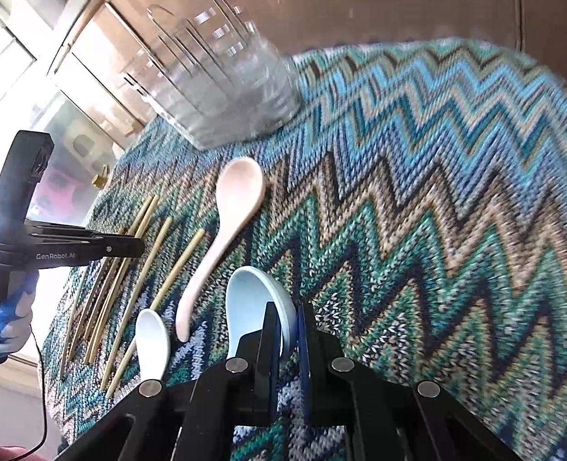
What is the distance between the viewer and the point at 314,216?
0.621 feet

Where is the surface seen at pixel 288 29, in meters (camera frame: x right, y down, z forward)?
(0.005, -0.266, 0.298)

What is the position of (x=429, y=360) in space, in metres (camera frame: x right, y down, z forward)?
(0.073, 0.065, 0.115)

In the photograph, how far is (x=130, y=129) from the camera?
711mm

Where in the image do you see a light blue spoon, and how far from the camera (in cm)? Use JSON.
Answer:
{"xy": [252, 297], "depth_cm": 14.6}

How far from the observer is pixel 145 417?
5.2 cm

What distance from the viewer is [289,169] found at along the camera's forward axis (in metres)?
0.220

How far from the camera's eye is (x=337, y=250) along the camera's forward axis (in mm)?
169

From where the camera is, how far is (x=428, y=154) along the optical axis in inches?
6.58

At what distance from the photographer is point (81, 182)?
96.4cm

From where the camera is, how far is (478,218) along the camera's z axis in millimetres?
133

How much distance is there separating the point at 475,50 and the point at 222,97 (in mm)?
254

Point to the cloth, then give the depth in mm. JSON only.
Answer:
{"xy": [462, 202], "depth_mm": 142}

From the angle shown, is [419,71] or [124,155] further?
[124,155]

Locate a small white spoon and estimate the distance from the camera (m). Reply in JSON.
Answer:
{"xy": [153, 339], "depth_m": 0.188}

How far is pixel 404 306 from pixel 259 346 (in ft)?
0.283

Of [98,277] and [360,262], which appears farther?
[98,277]

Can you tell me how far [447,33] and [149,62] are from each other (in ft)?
1.029

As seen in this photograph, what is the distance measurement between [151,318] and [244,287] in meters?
0.101

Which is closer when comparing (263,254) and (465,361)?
(465,361)
